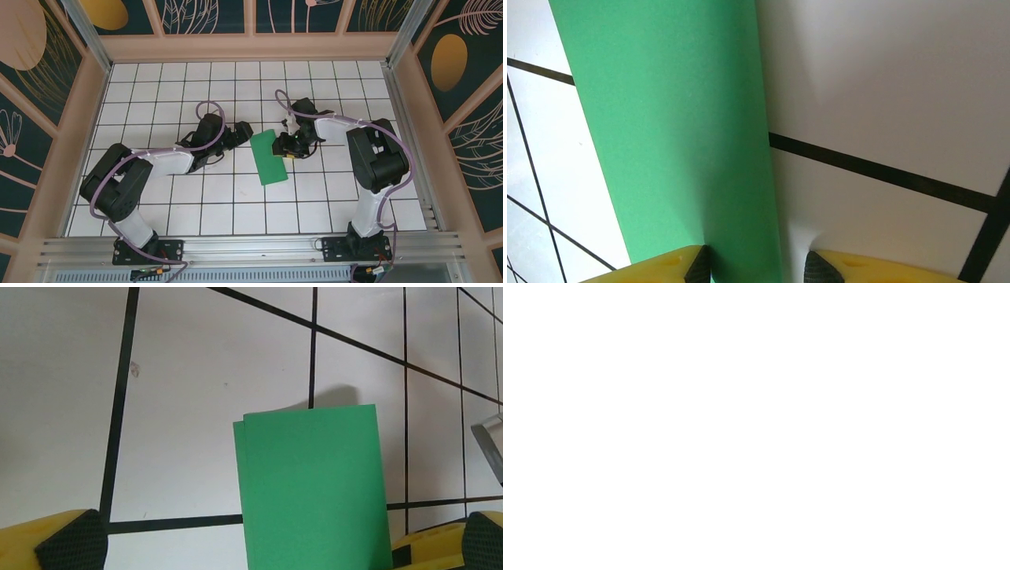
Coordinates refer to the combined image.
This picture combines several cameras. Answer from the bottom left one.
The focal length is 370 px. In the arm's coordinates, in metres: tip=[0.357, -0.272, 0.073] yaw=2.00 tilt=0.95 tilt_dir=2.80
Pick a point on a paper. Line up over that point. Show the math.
Paper: at (309, 513)
Spot straight below the gripper: (164, 504)
Error right in the picture ≈ 0.074 m
Error up in the picture ≈ -0.011 m
Picture right, in the arm's axes = (cos(yaw), sin(yaw)) = (cos(2.00), sin(2.00)) = (-0.416, 0.909)
Picture up, in the arm's axes = (-sin(yaw), cos(yaw)) = (-0.909, -0.416)
Move = error right · picture right + error up · picture up = 0.074 · (-0.416, 0.909) + (-0.011) · (-0.909, -0.416) = (-0.021, 0.072) m
Goal = tip + move = (0.357, -0.272) + (-0.021, 0.072) = (0.336, -0.200) m
Distance to move = √((-0.021)² + 0.072²) = 0.075 m
Already lined up (within 0.02 m)? 0.075 ≥ 0.02, so no
